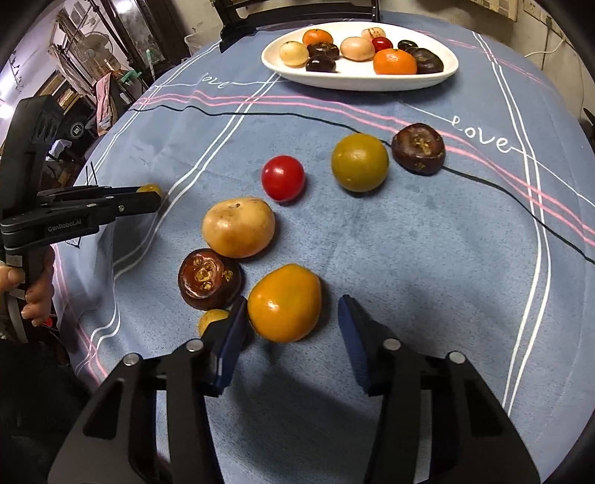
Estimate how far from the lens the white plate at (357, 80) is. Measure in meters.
0.159 m
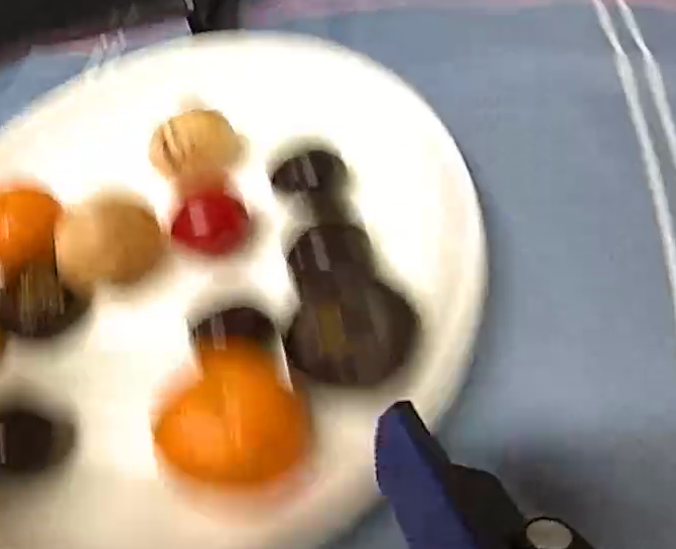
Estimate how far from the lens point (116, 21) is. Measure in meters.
0.386 m
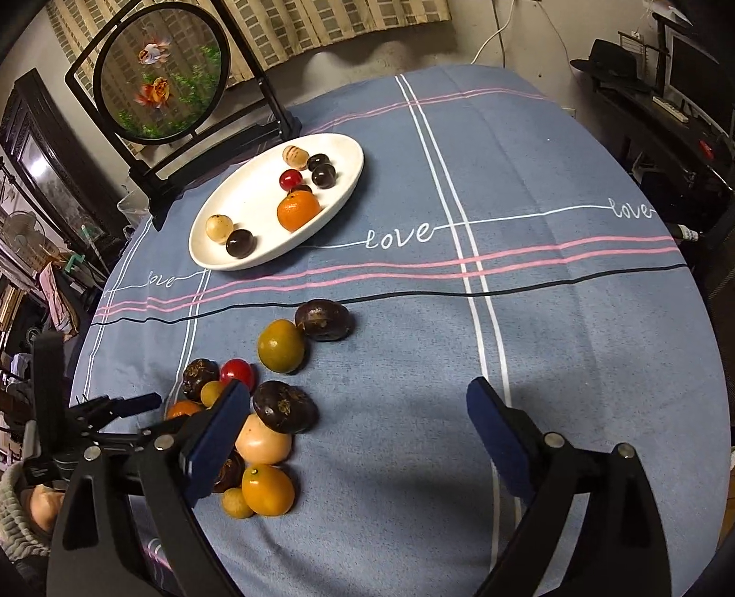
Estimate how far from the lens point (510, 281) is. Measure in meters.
0.202 m
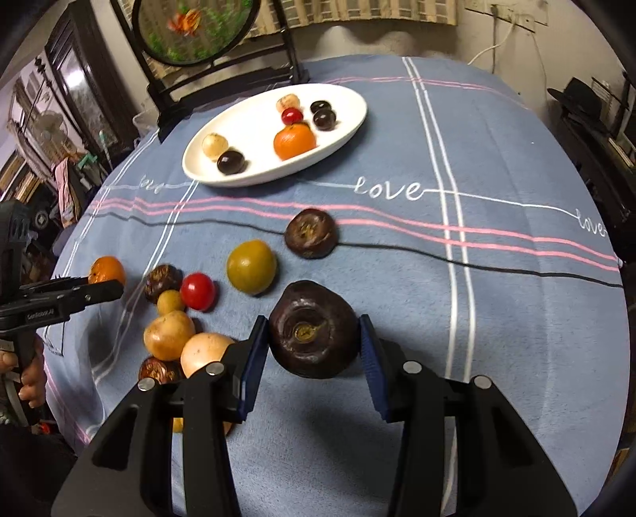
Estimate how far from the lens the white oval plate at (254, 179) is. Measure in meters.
0.227 m
